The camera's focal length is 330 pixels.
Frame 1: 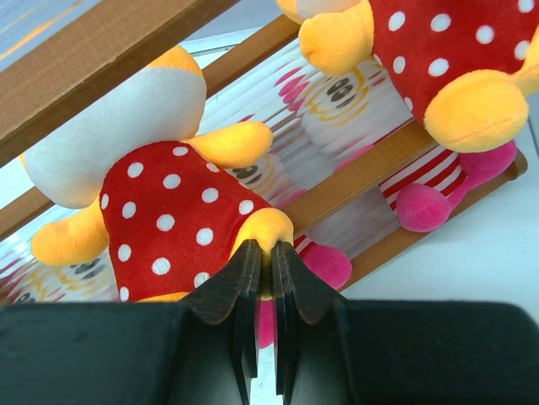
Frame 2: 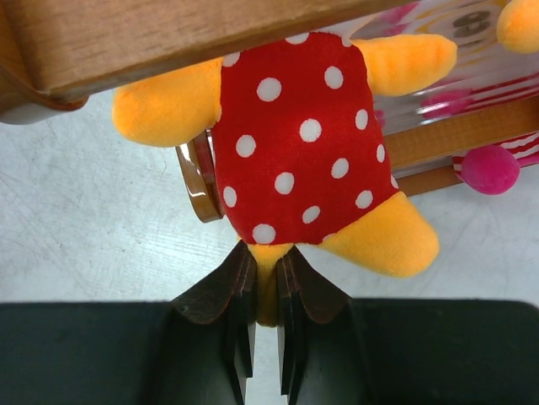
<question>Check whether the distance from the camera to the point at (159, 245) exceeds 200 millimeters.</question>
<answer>Yes.</answer>
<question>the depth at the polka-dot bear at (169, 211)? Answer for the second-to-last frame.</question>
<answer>Approx. 155 millimeters.</answer>
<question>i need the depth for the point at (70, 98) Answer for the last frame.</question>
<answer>Approx. 62 millimeters.</answer>
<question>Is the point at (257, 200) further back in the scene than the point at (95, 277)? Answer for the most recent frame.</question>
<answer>No.</answer>
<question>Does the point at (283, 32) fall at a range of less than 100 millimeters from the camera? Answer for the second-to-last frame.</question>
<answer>No.</answer>
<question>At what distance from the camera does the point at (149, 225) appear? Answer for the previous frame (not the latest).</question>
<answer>Approx. 155 millimeters.</answer>
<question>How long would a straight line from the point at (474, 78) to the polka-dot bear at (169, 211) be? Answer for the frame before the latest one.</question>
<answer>Approx. 151 millimeters.</answer>
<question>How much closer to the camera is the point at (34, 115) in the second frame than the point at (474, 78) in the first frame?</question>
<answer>83 millimeters.</answer>
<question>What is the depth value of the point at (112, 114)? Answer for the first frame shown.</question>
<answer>Approx. 158 millimeters.</answer>
